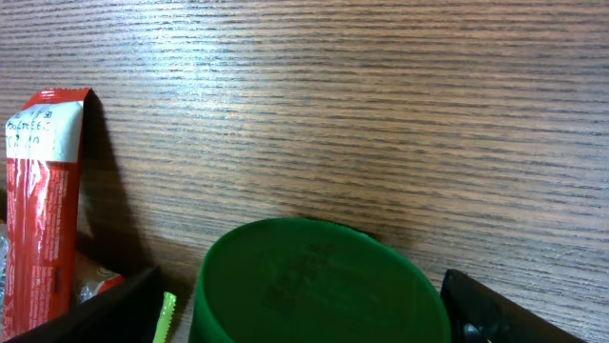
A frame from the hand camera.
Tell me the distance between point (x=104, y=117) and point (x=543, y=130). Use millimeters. It's about 159 millimeters.
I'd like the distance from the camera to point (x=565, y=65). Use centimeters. Depth: 8.7 centimeters.
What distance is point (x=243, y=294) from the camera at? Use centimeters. 7.6 centimeters or so.
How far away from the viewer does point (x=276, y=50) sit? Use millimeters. Roughly 104 millimeters from the viewpoint.
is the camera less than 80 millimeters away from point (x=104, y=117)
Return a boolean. false
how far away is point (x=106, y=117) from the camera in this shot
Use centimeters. 12.7 centimeters, roughly.
